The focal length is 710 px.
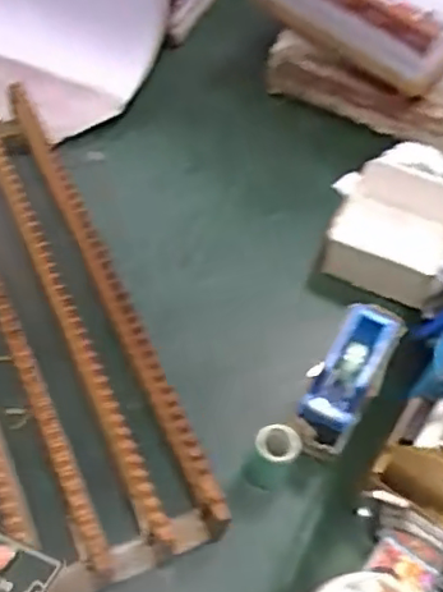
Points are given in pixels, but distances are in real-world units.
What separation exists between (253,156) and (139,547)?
48.2cm

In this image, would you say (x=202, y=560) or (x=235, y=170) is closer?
(x=202, y=560)

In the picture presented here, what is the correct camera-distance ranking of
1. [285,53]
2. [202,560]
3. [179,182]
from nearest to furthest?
[202,560] < [179,182] < [285,53]

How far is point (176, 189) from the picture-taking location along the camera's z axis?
32.80 inches

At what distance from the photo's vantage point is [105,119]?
2.898 ft

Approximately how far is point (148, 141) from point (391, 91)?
0.29m

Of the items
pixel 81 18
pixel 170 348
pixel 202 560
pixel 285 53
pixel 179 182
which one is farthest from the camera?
pixel 81 18

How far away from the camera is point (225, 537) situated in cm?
61.7

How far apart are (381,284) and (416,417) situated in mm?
169

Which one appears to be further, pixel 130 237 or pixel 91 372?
pixel 130 237

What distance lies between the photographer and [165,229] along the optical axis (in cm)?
80.5

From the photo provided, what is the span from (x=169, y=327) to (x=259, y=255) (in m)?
0.13

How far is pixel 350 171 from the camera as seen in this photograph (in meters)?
0.86

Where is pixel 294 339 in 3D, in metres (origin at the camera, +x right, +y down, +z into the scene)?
(0.076, 0.046, 0.755)

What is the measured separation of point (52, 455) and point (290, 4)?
1.967 ft

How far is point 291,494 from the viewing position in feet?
2.15

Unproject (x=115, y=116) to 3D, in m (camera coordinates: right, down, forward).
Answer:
(-0.130, -0.216, 0.890)

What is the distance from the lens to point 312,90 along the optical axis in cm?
93.1

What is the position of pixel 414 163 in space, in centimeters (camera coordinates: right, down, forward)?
(22.3, -15.2, 86.3)

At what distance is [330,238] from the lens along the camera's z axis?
76.8 cm

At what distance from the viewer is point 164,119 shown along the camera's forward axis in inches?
36.44

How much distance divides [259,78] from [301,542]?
1.952 ft

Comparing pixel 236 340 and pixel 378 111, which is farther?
pixel 378 111
